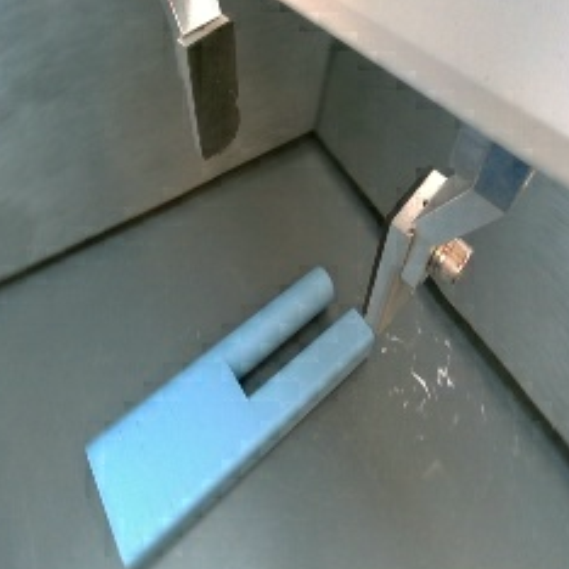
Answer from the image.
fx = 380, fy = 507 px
Q: Which is closer to where the photo was taken from, the surface at (395, 305) or the surface at (331, 81)?
A: surface at (395, 305)
Q: What is the distance between the camera and the surface at (83, 541)? [millimetres] Leave out the unit.
A: 178
Q: Between the surface at (217, 319) and the surface at (83, 541), what's the distance? [millimetres] Leave out the unit.
A: 112
Q: Quick one: depth of the surface at (319, 329)? [millimetres] Leave out the unit.
A: 239
Q: Does the surface at (261, 412) or the surface at (217, 319) sit farther from the camera?
A: surface at (217, 319)
Q: Could you check if the surface at (13, 283) is closer to the camera than 500 mm? Answer yes or no.
A: yes
Q: How far would I have to move to get from the surface at (331, 81) to the surface at (395, 305) in a straight line? [millimetres] Leave out the unit.
A: 229
